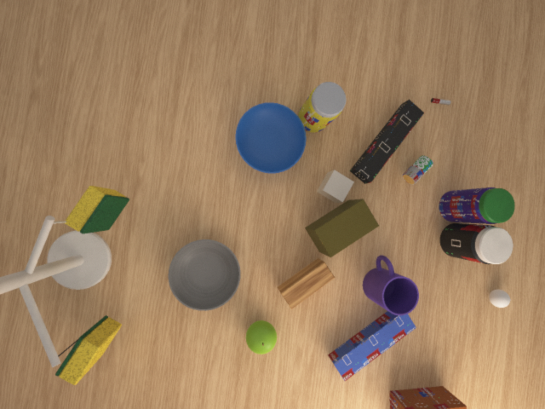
Along the camera's viewing axis, the block located at (306, 282) is 63.3 cm out.
The distance between the lens and the bowl located at (204, 274) is 65.7 cm.
Of the surface at (494, 199) and the surface at (396, 283), the one sitting further away is the surface at (396, 283).
From the lens, the jar located at (477, 243) is about 61.5 cm away.
The surface at (80, 210) is at a depth of 47.9 cm.
The estimated depth of the surface at (190, 262) from the camera is 65.3 cm.
